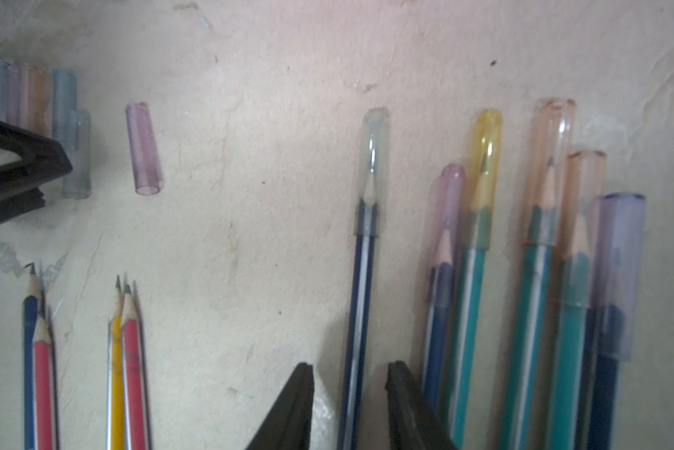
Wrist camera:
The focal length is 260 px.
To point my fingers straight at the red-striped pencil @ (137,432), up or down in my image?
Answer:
Down
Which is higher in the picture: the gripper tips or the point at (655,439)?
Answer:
The gripper tips
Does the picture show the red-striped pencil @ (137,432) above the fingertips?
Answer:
No
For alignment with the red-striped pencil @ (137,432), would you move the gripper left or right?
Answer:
Left
